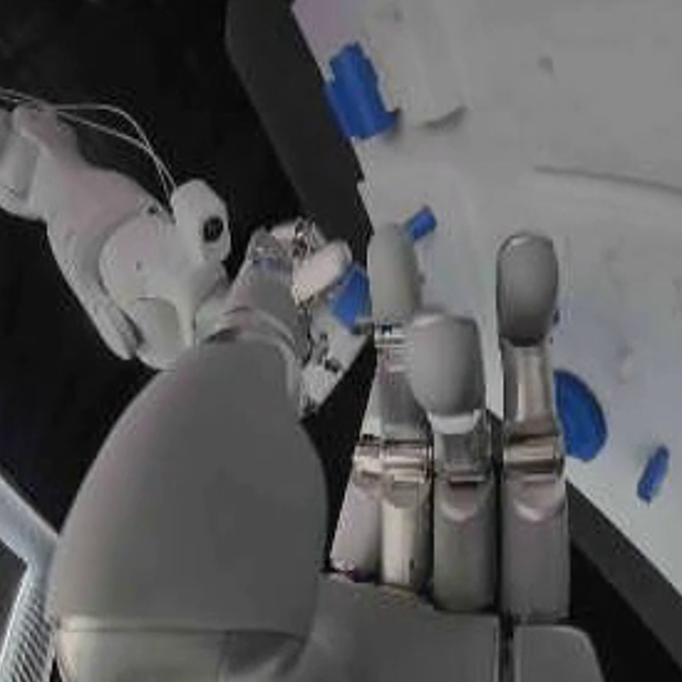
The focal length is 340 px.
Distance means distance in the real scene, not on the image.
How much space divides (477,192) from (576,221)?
0.08 m

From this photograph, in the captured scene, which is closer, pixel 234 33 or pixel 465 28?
pixel 465 28

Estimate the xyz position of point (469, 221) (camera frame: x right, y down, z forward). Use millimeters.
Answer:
(94, -71, 234)

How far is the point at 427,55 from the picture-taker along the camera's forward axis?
0.568 ft

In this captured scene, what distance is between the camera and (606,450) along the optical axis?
0.640 feet

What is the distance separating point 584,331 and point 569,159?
0.09 metres

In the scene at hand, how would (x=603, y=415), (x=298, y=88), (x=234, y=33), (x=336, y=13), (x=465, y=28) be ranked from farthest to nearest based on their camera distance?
(x=234, y=33) > (x=298, y=88) > (x=336, y=13) > (x=603, y=415) > (x=465, y=28)

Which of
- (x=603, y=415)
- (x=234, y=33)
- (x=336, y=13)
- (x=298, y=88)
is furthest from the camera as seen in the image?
(x=234, y=33)

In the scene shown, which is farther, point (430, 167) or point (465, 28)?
point (430, 167)

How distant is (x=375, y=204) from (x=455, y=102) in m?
0.16

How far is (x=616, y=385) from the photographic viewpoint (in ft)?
0.55

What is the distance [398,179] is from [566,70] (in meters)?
0.19

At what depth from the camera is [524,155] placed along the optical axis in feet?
0.53

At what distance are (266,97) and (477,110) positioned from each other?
1.521ft

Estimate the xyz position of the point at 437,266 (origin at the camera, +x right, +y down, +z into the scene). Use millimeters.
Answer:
(87, -55, 298)

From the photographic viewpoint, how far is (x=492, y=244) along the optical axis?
22.4cm

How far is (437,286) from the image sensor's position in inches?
12.26

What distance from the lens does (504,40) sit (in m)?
0.13

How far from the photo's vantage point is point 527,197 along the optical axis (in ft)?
0.58

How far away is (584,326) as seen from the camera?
0.17 meters

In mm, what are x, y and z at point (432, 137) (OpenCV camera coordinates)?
(68, -120, 229)

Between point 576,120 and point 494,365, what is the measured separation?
0.20 metres

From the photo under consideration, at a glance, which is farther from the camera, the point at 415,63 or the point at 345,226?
the point at 345,226
